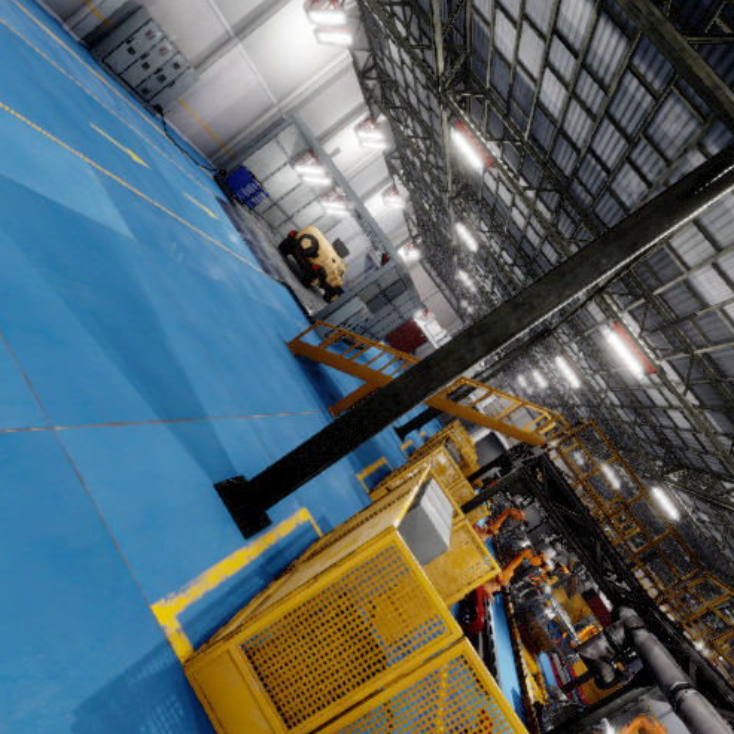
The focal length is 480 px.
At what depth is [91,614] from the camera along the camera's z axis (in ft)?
12.5

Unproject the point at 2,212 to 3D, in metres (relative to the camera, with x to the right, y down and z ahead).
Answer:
(-4.50, -1.91, 6.16)

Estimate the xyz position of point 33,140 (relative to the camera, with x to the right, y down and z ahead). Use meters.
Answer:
(-5.46, -3.71, 8.17)

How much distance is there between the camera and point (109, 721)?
3.42m

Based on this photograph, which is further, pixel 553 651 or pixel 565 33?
pixel 553 651

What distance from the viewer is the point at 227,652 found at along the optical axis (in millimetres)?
4138

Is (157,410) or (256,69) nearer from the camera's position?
(157,410)

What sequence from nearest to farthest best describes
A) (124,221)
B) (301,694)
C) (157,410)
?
(301,694)
(157,410)
(124,221)

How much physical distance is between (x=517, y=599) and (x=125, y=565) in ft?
55.8

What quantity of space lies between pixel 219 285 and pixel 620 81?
31.7 feet

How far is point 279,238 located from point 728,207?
21.1 meters

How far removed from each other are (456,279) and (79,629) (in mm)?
34435

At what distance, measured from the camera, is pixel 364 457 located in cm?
1381

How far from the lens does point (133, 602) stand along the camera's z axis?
4196 millimetres

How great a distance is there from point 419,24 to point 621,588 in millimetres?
17444

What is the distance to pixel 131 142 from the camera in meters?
13.3

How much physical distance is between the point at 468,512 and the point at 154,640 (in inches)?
328

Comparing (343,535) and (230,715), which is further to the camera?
(343,535)

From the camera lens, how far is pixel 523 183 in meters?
16.1

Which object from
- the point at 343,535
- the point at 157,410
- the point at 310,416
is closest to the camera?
the point at 343,535

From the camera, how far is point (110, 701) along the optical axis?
11.5 feet

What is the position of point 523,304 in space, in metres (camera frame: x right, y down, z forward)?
(1.97, -0.77, 5.88)

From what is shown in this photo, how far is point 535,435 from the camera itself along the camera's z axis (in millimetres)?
12567
